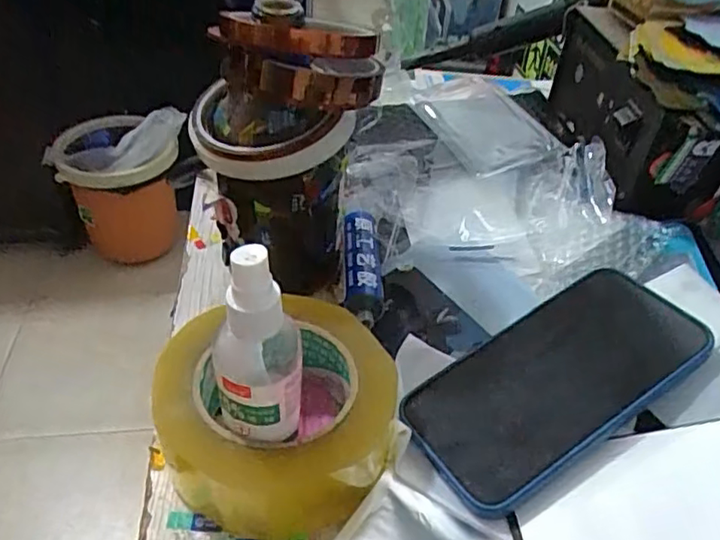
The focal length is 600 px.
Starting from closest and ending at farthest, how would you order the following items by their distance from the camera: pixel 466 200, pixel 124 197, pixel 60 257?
pixel 466 200, pixel 124 197, pixel 60 257

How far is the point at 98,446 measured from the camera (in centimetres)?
113.2

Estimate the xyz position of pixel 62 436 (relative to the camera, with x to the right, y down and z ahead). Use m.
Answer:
(-0.571, 0.319, 1.152)

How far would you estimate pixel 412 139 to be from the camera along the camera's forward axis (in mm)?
478

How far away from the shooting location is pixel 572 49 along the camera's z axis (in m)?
0.561

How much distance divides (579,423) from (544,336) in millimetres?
60

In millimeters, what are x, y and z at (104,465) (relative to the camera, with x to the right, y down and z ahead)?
(-469, 359, 1106)

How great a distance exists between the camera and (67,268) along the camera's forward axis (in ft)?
5.009

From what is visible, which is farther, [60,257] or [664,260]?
[60,257]

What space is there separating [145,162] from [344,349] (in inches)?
46.48

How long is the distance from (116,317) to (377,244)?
1141mm

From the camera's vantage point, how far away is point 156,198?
4.523 feet

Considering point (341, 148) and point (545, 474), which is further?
point (341, 148)

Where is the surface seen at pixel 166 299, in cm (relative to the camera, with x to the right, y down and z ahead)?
(-47.9, 7.3, 148.7)

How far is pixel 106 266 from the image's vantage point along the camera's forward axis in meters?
1.506

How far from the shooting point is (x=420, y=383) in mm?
339

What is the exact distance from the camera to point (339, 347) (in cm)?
31.7

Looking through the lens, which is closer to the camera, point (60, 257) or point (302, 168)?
point (302, 168)

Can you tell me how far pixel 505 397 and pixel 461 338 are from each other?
2.18 inches

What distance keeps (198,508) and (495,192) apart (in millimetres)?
297

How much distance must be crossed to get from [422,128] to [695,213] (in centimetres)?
21.2

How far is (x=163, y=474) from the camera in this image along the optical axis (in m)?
0.307

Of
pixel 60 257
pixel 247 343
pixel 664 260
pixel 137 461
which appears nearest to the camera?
pixel 247 343
